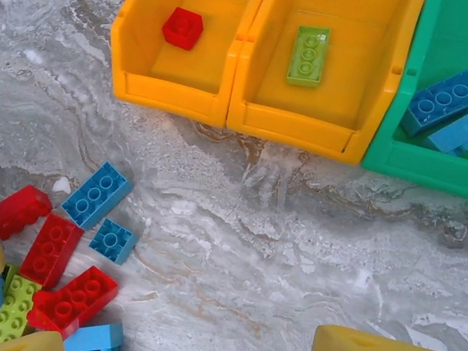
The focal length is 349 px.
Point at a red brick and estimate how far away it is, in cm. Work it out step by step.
Location: (183, 26)
Opposite edges: (167, 20), (199, 36)
Size in pixels = sqrt((199 - 167)**2 + (36 - 20)**2) = 36 px
Actual size ~ 3.8 cm
Distance from the camera = focal length * actual size / size in pixels = 349 * 3.8 / 36 = 36.8 cm
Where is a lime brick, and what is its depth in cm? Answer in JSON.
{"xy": [306, 55], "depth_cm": 34.6}
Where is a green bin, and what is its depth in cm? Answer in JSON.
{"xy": [414, 165], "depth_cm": 27.3}
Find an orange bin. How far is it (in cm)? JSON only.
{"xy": [298, 125], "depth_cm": 29.5}
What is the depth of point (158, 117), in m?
0.37
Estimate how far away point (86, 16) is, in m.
0.42
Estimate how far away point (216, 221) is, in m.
0.33
